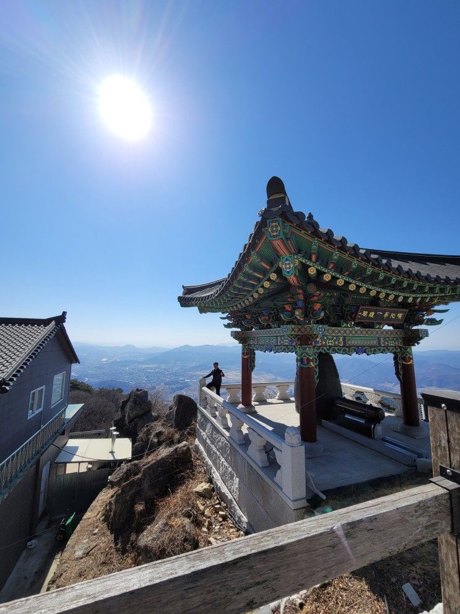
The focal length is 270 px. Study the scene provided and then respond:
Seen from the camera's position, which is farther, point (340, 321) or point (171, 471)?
point (171, 471)

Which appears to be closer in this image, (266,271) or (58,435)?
(266,271)

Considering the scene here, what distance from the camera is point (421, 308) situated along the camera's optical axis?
26.6 ft

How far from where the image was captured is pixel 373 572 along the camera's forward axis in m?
3.62

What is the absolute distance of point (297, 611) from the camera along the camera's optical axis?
3684 millimetres

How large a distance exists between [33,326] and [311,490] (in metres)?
17.2

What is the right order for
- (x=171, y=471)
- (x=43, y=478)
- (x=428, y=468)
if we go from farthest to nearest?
(x=43, y=478) > (x=171, y=471) > (x=428, y=468)

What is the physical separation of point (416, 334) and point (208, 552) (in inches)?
356

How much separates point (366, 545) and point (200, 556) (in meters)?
0.96

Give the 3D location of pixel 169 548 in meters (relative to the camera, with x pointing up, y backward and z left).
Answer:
(-5.79, -6.57, 1.44)

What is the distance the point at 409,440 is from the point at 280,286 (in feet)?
17.7

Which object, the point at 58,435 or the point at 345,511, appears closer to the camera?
the point at 345,511

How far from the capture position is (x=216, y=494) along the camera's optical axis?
830 cm

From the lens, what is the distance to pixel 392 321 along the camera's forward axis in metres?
7.88

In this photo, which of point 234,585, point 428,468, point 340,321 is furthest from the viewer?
point 340,321

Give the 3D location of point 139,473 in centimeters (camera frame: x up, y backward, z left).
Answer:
(-671, -1107, 365)

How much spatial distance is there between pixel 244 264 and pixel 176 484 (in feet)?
27.9

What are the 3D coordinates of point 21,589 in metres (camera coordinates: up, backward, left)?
(-11.11, -10.77, 8.18)

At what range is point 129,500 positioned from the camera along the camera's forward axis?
33.8 feet

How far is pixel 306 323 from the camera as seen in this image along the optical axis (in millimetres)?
6984

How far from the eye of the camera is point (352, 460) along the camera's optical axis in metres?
6.20

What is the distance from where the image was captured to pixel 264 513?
18.1 feet

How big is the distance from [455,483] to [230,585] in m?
1.54
